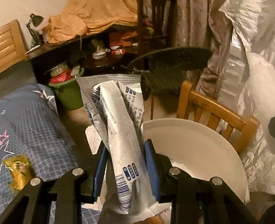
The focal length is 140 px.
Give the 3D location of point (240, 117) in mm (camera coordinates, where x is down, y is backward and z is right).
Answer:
(14, -298, 264)

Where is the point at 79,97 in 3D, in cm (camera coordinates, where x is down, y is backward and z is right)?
(-12.7, -119.5, -51.0)

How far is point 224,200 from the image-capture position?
0.05 m

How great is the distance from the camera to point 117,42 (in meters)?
1.17

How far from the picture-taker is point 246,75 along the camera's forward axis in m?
0.53

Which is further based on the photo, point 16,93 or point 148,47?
point 148,47

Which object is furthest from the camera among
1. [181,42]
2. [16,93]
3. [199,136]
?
[181,42]

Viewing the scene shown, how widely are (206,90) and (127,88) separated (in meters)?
1.07

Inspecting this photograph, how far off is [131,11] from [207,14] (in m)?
0.63

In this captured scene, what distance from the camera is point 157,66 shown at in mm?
667

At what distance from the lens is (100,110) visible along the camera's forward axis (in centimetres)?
11.0

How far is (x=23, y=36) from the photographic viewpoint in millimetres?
1104

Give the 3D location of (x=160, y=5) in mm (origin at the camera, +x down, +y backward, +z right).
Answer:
(-784, -839, 189)

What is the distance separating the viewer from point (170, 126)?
0.29 m

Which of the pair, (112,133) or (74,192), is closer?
(74,192)

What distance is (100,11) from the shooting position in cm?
105.5

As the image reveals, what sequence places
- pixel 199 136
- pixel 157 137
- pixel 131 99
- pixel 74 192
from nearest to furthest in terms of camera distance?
1. pixel 74 192
2. pixel 131 99
3. pixel 199 136
4. pixel 157 137

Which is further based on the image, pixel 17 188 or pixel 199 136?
pixel 199 136

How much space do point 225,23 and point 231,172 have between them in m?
0.94

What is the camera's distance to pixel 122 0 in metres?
0.98

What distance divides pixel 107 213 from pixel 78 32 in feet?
4.18

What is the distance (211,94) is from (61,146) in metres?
1.07

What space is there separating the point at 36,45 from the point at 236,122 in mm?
1860
